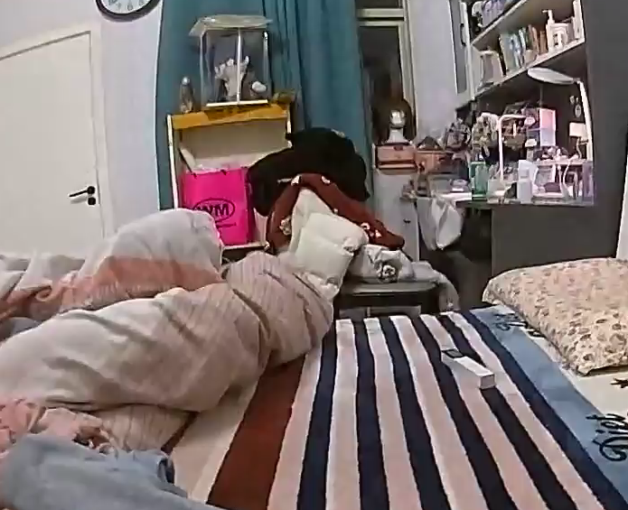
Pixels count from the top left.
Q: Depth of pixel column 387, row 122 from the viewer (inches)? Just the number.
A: 120.1
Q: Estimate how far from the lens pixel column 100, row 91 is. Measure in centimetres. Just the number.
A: 299.4
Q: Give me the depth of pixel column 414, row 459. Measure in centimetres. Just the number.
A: 65.0
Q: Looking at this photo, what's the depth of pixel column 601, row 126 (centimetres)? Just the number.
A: 146.3
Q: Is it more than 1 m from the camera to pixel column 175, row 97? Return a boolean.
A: true
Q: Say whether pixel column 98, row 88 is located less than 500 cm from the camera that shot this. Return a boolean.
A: true
